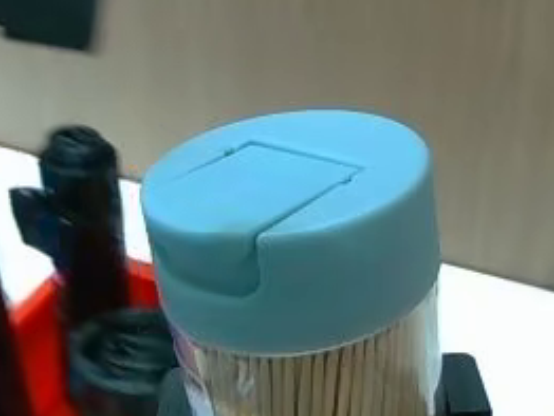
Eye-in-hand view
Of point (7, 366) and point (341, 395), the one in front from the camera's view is point (341, 395).
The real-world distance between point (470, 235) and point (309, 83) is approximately 151mm.
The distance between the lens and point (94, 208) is 398mm.
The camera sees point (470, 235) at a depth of 570mm.
